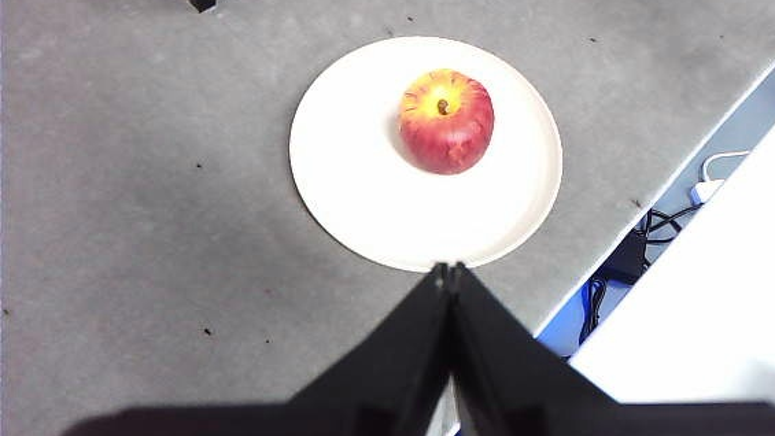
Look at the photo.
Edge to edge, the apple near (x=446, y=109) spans 6.9 cm.
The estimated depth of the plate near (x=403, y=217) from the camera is 44.9 cm.
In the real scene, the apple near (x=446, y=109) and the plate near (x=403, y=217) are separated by 8.4 cm, point to point.
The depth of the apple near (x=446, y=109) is 45.1 cm.
